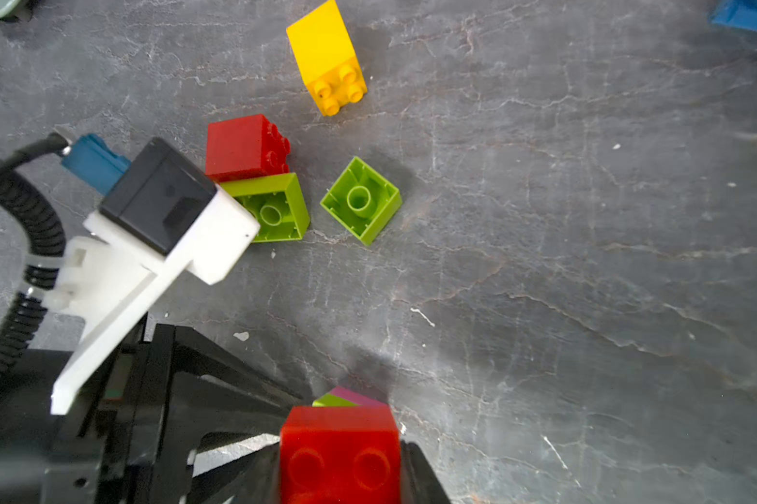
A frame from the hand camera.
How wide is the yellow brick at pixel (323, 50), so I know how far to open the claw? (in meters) 0.032 meters.
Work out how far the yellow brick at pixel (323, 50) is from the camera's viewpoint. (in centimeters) 18.2 centimeters.
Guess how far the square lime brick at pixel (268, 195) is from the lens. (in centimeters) 19.0 centimeters.
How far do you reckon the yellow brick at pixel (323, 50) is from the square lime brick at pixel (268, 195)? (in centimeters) 8.1 centimeters.
